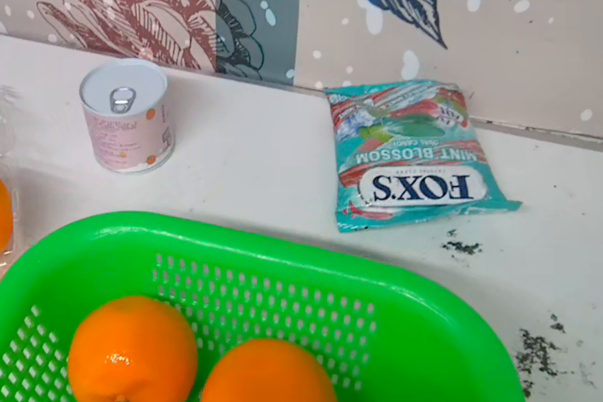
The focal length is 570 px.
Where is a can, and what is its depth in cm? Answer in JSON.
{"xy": [121, 91], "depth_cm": 48.2}
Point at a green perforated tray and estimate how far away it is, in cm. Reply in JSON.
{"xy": [422, 371], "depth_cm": 30.7}
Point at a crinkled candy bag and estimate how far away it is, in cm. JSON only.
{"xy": [410, 158], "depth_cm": 45.8}
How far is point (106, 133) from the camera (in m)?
0.474
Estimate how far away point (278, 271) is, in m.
0.319
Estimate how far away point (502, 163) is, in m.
0.496
